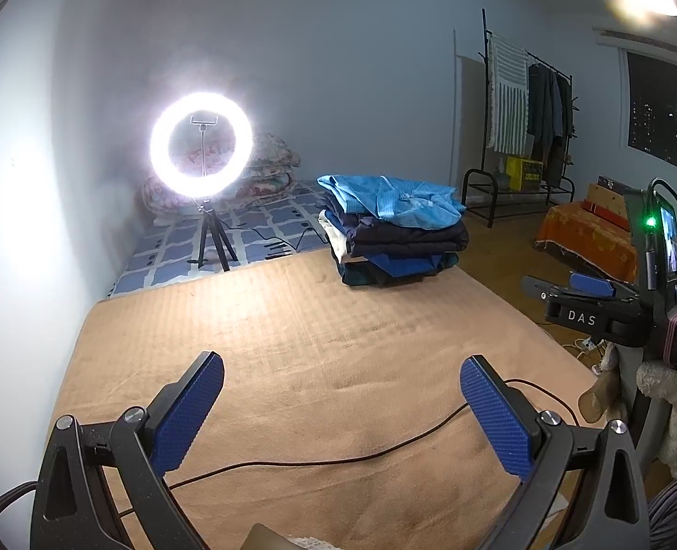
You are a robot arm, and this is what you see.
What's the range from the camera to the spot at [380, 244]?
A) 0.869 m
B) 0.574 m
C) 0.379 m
B
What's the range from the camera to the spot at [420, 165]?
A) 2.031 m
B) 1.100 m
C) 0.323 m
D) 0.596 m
A
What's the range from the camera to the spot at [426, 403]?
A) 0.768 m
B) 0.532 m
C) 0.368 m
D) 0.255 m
C
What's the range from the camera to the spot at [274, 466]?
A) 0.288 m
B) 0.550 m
A
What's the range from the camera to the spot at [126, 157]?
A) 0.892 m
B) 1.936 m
A
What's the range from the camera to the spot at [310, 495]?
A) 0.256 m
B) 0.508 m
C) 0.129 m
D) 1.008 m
A
